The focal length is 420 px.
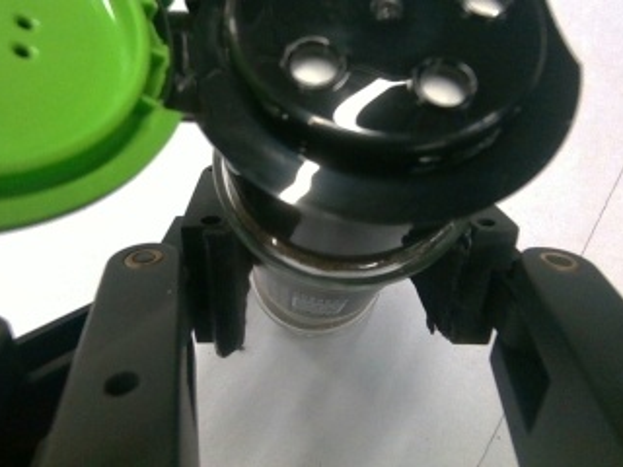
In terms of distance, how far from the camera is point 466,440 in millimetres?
124

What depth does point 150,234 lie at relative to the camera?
0.455ft

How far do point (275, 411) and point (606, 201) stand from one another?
0.443 feet

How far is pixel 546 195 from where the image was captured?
5.96 inches

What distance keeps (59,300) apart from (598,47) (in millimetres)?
224

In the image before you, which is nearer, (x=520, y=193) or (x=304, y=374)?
(x=304, y=374)

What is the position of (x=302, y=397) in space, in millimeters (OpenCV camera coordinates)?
(-3, 49, 125)

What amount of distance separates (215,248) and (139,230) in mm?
64

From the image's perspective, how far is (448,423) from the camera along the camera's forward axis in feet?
0.411

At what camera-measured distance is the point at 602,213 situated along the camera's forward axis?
151mm

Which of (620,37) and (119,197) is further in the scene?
(620,37)

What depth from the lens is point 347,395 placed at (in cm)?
12.6

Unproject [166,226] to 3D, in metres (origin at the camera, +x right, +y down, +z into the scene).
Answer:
(-0.048, -0.002, 0.140)

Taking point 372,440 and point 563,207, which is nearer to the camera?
point 372,440

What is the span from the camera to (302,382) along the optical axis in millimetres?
127

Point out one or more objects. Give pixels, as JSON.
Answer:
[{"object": "small glass jar", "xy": [316, 310]}]

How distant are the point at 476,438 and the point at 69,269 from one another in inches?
5.33

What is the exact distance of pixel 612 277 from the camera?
143mm
